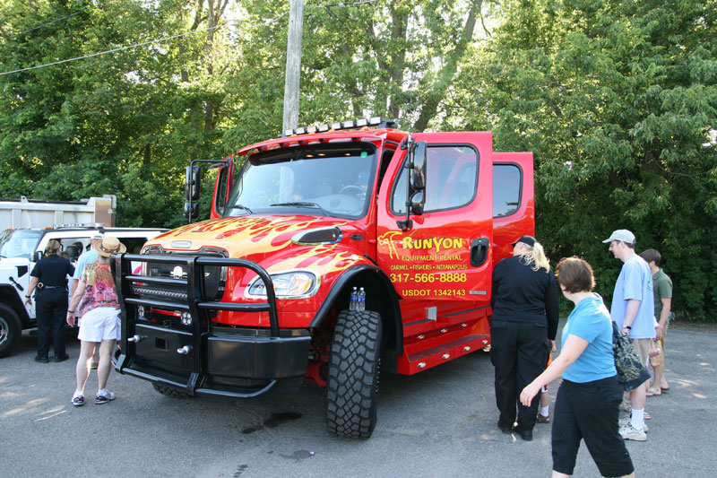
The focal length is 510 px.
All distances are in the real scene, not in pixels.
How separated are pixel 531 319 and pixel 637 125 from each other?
6169 mm

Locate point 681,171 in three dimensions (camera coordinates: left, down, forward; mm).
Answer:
(-6656, -1385, 10438)

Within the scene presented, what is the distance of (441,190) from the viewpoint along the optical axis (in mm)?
4785

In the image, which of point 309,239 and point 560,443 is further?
point 309,239

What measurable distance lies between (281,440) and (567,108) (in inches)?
338

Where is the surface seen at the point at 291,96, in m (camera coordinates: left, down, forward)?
(1.29, -2.76, 9.80)

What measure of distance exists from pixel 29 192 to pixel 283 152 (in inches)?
607

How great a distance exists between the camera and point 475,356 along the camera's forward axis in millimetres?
7492

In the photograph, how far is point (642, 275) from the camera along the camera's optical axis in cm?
437

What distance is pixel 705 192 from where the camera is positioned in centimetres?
1001

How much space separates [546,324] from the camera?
427cm

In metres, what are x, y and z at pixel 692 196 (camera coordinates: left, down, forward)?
(-7.04, -0.89, 10.68)

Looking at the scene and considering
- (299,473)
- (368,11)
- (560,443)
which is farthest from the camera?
(368,11)

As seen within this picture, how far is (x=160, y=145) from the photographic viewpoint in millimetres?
17750

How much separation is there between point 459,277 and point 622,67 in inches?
298

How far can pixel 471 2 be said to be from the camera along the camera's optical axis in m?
14.5

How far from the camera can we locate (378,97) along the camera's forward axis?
44.0ft

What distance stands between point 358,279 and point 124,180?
45.7 ft

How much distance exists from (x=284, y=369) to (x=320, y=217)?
61.5 inches

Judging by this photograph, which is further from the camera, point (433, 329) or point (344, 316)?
point (433, 329)

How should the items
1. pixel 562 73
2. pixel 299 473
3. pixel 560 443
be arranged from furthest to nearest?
pixel 562 73 → pixel 299 473 → pixel 560 443

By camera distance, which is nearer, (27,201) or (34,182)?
(27,201)

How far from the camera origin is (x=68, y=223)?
12469 millimetres
